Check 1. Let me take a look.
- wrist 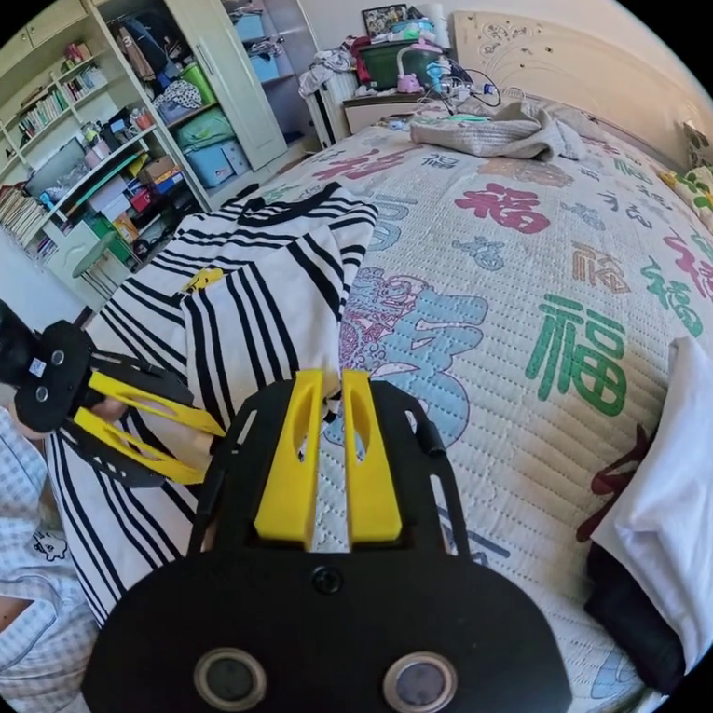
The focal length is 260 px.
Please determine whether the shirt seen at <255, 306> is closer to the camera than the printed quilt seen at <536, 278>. No
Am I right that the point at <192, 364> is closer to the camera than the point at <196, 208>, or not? Yes
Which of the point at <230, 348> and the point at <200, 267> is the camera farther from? The point at <200, 267> is further.
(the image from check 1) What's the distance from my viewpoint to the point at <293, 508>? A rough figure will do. 0.06 meters, roughly.
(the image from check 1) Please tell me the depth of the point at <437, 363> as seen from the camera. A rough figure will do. Around 0.19 meters.
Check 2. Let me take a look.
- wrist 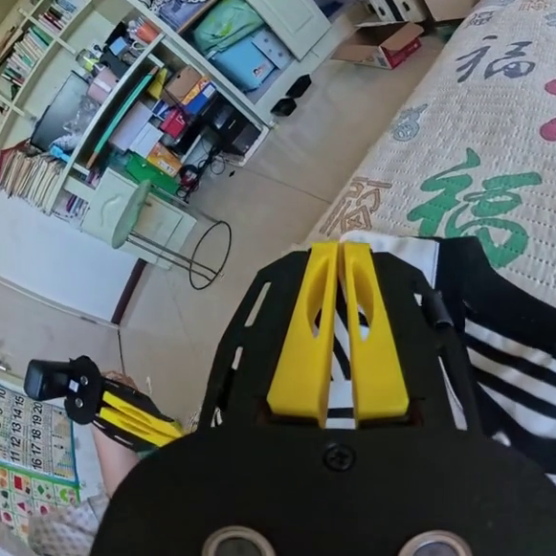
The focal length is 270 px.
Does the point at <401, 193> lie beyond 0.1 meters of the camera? Yes
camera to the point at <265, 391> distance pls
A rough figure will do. Its depth is about 0.07 meters.
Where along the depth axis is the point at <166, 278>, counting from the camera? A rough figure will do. 1.76 meters.
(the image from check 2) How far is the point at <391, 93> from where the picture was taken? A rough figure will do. 0.93 meters from the camera.
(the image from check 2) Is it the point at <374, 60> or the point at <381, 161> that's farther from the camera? Farther: the point at <374, 60>
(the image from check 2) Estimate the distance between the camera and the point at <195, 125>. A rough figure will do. I'd say 1.56 meters.
